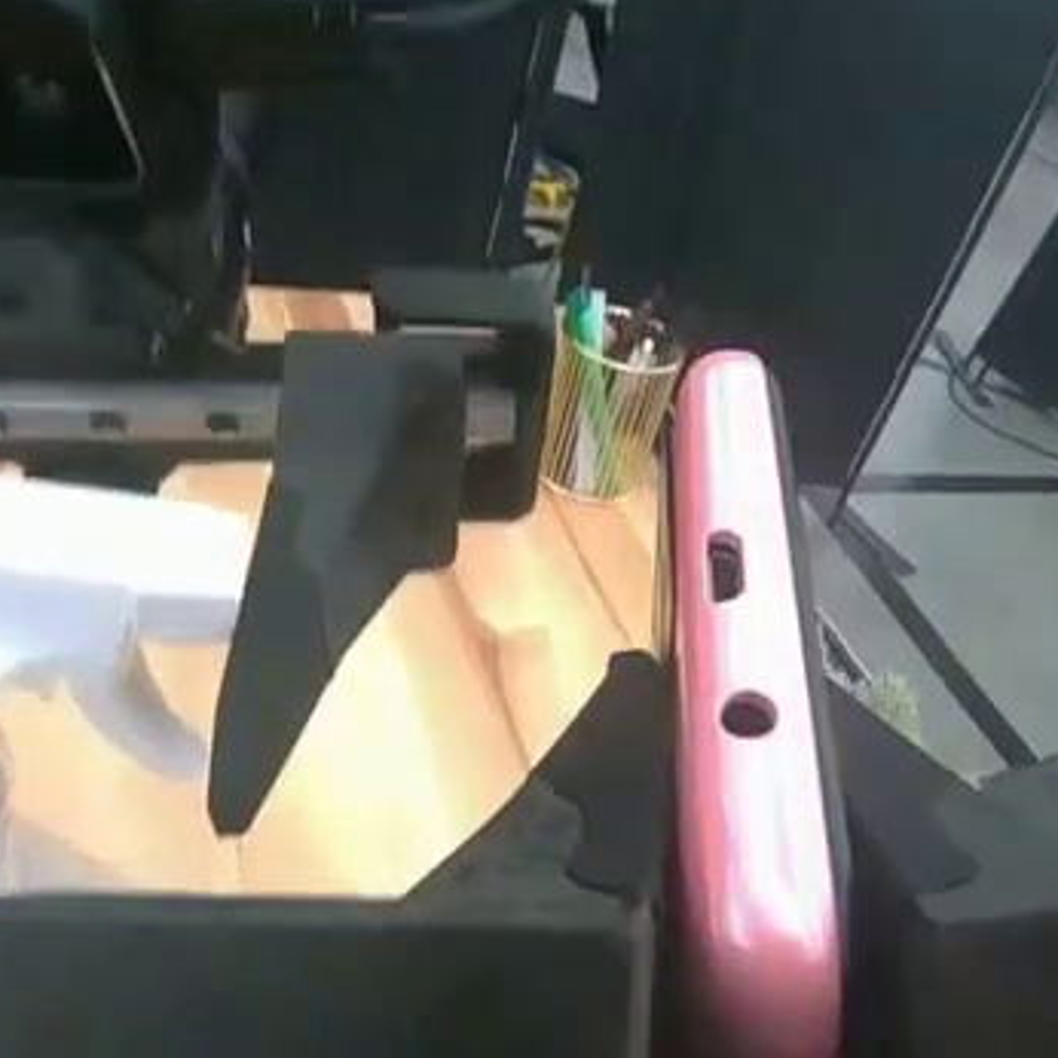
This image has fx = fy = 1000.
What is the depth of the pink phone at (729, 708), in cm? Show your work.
True size: about 1.0 cm
Opposite edges: (680, 710), (821, 706)
Size in the image = sqrt((821 - 680)^2 + (710 - 706)^2) = 141 px
Distance = focal length * true size / size in the image = 1000 * 1.0 / 141 = 7.1 cm
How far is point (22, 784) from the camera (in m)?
0.392
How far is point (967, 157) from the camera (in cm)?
164.0
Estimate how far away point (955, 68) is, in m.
1.535
